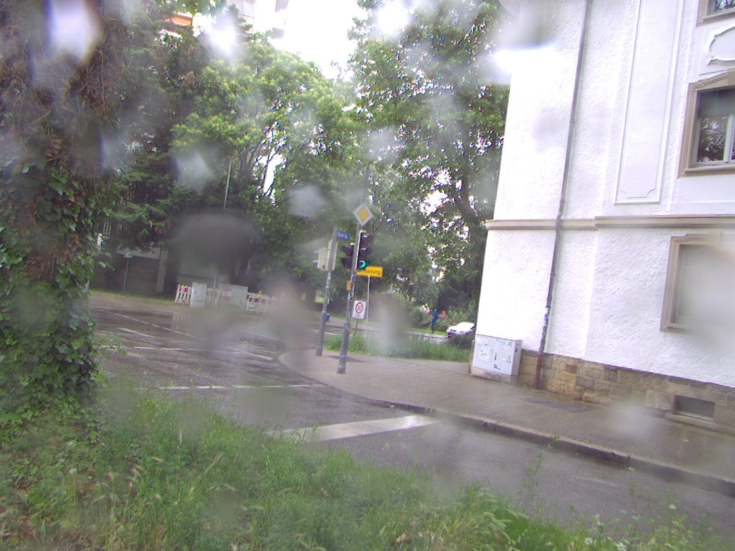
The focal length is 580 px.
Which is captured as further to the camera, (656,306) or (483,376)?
(483,376)

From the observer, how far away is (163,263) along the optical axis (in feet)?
153

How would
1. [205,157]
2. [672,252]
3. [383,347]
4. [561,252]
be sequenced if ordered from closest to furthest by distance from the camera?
[672,252]
[561,252]
[383,347]
[205,157]

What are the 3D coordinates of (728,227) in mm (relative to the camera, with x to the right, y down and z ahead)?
(6736, -850, 11012)

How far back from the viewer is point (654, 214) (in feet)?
39.3

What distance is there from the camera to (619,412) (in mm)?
11609

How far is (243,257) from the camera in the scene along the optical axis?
132ft

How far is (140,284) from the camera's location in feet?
156

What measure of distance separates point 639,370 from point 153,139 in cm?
3129

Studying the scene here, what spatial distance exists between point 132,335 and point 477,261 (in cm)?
1463

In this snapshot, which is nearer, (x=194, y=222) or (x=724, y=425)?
(x=724, y=425)

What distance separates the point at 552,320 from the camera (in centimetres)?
1359

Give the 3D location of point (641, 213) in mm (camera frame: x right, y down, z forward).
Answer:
(5673, -1218, 12169)

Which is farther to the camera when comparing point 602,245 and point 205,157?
point 205,157

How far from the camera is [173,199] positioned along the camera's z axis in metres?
31.4

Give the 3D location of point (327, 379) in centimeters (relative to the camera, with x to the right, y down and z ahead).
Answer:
(-85, 210, 1198)

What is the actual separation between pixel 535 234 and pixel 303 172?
22.8 meters

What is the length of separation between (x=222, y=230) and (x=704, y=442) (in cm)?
2741

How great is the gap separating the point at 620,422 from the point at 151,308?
23.8 meters

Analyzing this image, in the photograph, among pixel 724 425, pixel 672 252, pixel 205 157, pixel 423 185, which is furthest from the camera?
pixel 205 157

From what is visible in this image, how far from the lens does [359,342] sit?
60.5ft

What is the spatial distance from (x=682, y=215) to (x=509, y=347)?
14.9 ft

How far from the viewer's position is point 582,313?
13.1 meters
